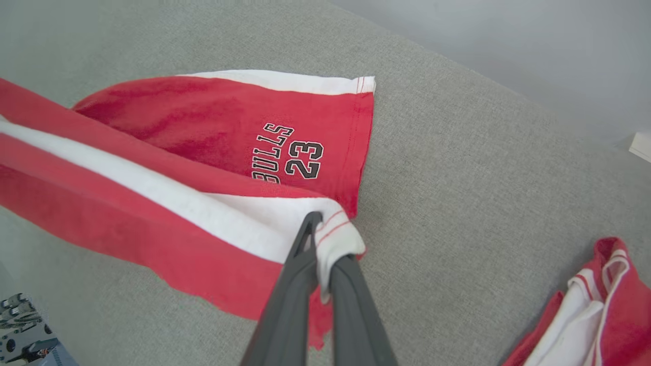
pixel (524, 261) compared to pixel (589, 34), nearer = pixel (524, 261)
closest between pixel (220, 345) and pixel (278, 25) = pixel (220, 345)
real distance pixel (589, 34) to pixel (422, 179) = 36.3 centimeters
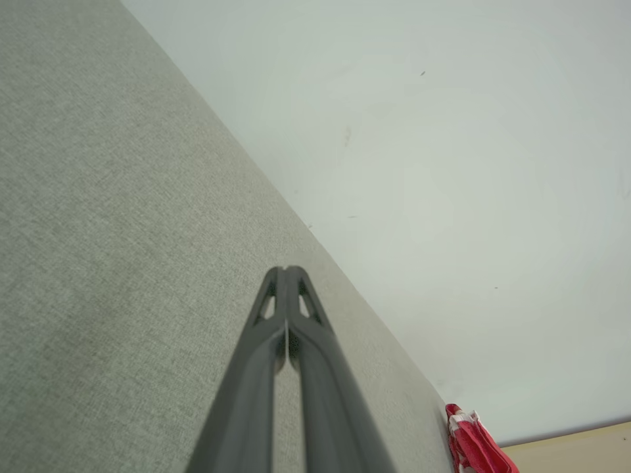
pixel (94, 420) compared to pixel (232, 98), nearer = pixel (94, 420)
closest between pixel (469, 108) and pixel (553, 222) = pixel (469, 108)
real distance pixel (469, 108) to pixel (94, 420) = 65.1 centimeters
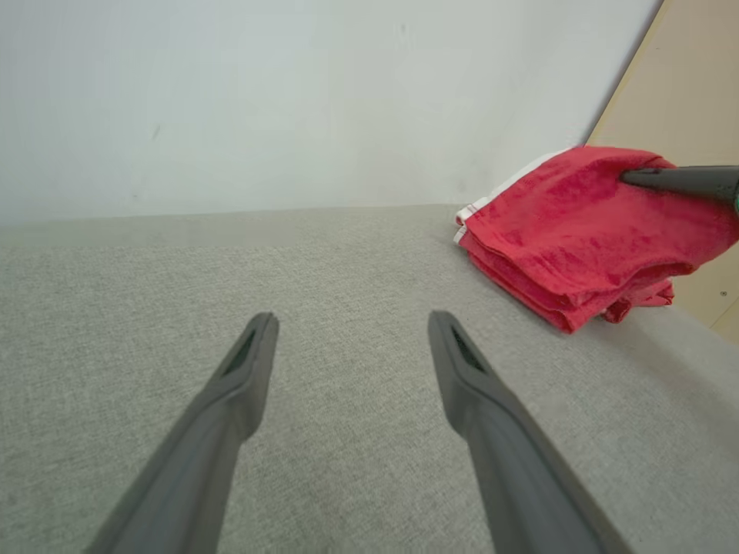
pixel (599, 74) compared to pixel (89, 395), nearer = pixel (89, 395)
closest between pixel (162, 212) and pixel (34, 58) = pixel (34, 58)
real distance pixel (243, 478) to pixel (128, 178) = 48.3 centimeters
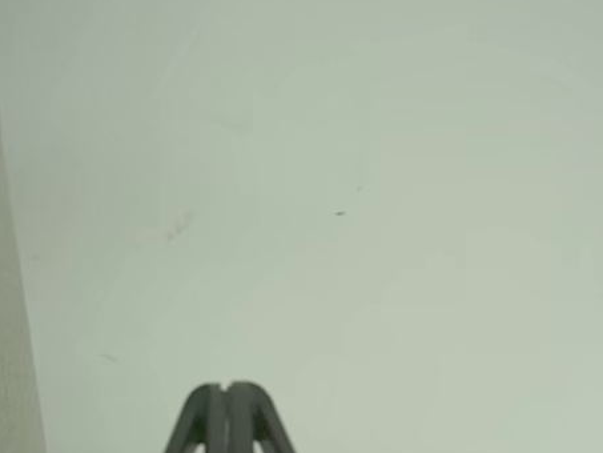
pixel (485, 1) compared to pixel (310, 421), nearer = pixel (485, 1)
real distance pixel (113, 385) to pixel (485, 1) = 52.4 centimeters
